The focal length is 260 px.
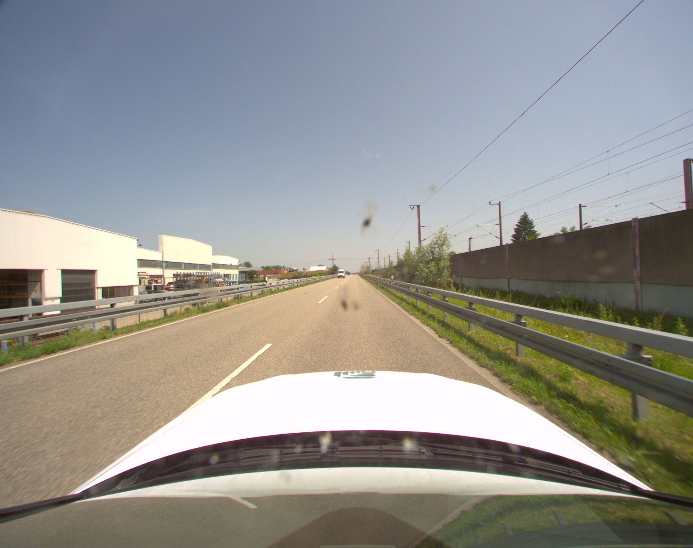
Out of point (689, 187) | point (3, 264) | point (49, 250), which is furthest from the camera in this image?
point (689, 187)

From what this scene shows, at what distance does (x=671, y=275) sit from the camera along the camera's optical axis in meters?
8.07

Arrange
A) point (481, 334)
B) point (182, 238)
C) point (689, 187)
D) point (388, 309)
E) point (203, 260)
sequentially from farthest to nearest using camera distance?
point (203, 260)
point (182, 238)
point (689, 187)
point (388, 309)
point (481, 334)

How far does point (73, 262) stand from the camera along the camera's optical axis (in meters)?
25.0

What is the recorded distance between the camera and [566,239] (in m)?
12.0

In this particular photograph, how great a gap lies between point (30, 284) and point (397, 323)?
3281cm

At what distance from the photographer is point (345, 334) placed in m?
6.37

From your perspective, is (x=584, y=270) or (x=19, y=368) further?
(x=584, y=270)

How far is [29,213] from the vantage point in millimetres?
21402

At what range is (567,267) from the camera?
12023mm

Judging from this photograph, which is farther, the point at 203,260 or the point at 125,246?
the point at 203,260

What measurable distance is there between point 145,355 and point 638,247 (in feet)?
47.9

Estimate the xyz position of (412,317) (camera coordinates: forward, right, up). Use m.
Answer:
(8.74, 2.07, -1.49)

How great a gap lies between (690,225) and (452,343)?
338 inches

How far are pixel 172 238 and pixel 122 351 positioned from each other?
60318 mm

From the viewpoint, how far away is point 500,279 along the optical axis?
17503 millimetres

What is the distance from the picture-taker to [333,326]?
7439mm

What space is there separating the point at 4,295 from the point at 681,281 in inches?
1670

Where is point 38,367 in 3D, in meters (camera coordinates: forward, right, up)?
(4.23, -5.11, -1.53)

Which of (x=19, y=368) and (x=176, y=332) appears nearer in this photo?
(x=19, y=368)

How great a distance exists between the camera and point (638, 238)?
898 cm

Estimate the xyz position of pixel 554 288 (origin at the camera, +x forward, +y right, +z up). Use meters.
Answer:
(12.79, 10.04, -0.80)

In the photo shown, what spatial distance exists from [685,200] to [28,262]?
64130 mm
